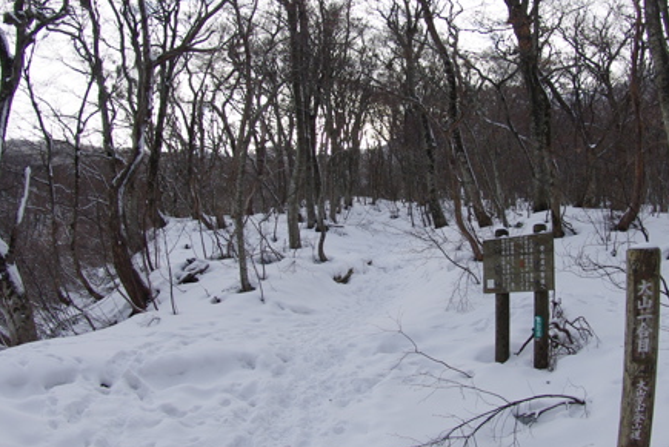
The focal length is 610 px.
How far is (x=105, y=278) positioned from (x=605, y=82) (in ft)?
48.9

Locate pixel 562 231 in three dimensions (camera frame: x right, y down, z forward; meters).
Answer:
(4.31, 0.14, 11.20)

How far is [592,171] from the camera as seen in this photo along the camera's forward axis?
644 inches

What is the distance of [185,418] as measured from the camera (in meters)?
5.49

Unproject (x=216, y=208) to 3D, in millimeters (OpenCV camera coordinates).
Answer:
(-3449, -497, 18470)

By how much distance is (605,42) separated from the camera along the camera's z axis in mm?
17698

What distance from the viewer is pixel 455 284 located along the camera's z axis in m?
9.20

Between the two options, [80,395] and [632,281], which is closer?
[632,281]

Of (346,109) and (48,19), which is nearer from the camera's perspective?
(48,19)

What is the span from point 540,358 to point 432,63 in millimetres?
16146

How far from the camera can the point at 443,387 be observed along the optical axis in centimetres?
587

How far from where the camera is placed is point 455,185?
394 inches

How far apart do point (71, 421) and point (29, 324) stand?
535 cm

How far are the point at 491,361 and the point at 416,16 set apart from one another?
14.9 m

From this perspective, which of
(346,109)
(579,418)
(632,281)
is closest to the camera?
(632,281)

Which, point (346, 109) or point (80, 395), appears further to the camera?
point (346, 109)

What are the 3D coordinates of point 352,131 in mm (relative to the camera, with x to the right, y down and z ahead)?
(826, -3910, 25419)

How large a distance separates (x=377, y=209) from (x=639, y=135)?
1988 centimetres

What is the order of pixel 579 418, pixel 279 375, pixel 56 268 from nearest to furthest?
pixel 579 418 < pixel 279 375 < pixel 56 268

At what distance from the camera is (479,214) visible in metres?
13.3

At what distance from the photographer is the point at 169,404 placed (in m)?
5.69

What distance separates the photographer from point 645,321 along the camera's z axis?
131 inches

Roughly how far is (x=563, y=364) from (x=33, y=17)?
383 inches
